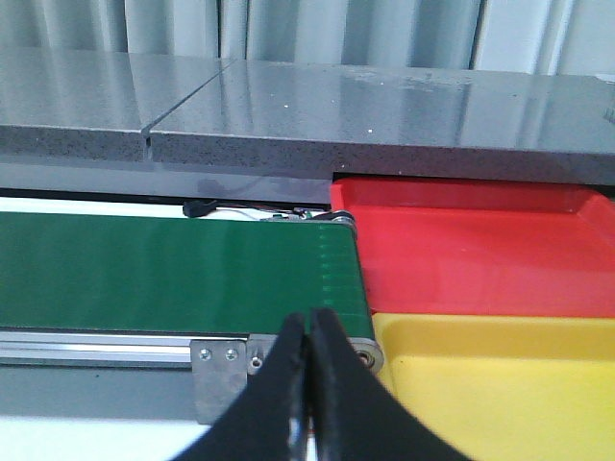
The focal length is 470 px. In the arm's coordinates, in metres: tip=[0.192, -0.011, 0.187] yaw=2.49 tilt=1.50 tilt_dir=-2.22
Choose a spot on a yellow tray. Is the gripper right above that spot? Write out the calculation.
Yellow tray: pixel (509, 388)
Where the gripper would land: below the image
Gap right in the image ≈ 0.145 m
Gap up in the image ≈ 0.166 m
Image right, in the arm's axes = (cos(yaw), sin(yaw)) = (cos(2.49), sin(2.49)) = (-0.795, 0.606)
Image up, in the arm's axes = (-sin(yaw), cos(yaw)) = (-0.606, -0.795)
Move = gap right * image right + gap up * image up = 0.145 * (-0.795, 0.606) + 0.166 * (-0.606, -0.795) = (-0.216, -0.044) m
Goal = tip + move = (0.192, -0.011) + (-0.216, -0.044) = (-0.024, -0.055) m
Length of the move = sqrt((-0.216)^2 + (-0.044)^2) = 0.220 m
Lined up (within 0.02 m)? 0.220 >= 0.02, so no
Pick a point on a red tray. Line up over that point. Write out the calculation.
Red tray: pixel (449, 245)
Where the gripper would land: below the image
Gap right in the image ≈ 0.154 m
Gap up in the image ≈ 0.364 m
Image right, in the arm's axes = (cos(yaw), sin(yaw)) = (cos(2.49), sin(2.49)) = (-0.795, 0.606)
Image up, in the arm's axes = (-sin(yaw), cos(yaw)) = (-0.606, -0.795)
Move = gap right * image right + gap up * image up = 0.154 * (-0.795, 0.606) + 0.364 * (-0.606, -0.795) = (-0.343, -0.196) m
Goal = tip + move = (0.192, -0.011) + (-0.343, -0.196) = (-0.151, -0.207) m
Length of the move = sqrt((-0.343)^2 + (-0.196)^2) = 0.395 m
Lined up before the move (within 0.02 m)? 0.395 >= 0.02, so no
